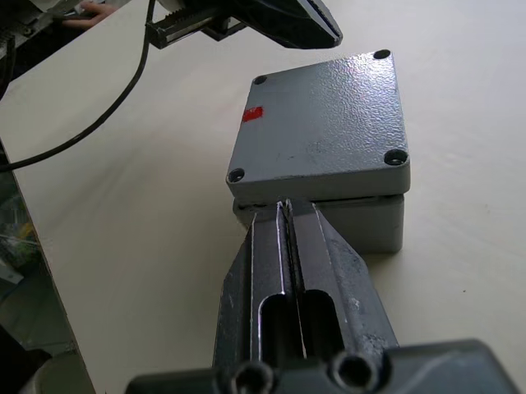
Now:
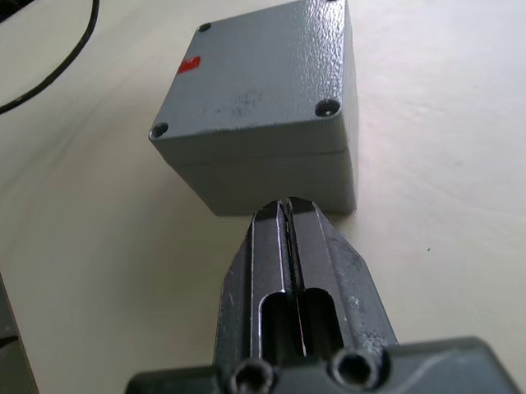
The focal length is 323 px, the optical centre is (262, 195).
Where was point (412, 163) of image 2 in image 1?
[445, 209]
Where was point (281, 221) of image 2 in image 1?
on the gripper
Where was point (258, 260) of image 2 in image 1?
on the gripper
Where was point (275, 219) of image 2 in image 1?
on the gripper
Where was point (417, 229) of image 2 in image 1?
[452, 272]
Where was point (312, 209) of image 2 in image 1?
on the gripper
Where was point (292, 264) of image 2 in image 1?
on the gripper
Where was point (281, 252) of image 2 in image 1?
on the gripper
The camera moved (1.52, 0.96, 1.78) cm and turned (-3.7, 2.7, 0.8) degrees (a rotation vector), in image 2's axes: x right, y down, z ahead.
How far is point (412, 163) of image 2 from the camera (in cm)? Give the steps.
In image 1: (445, 209)
Lens distortion: small
Corrected for the turn = (445, 209) rotated by (3.7, -2.7, -0.8) degrees = (425, 186)
Parallax in y = 186 - 163 = 23 px
Pixels from centre = 186 - 195 = -9 px
Depth = (focal length * move down - pixels from centre * move ahead) / parallax = (323 * 0.96 - (-9) * 1.78) / 23 = (310.08 - (-16.02)) / 23 = 326.1 / 23 = 14.2 cm
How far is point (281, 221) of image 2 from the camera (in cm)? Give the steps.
In image 1: it moves with the camera, so can't triangulate
Depth ≈ 8.6 cm
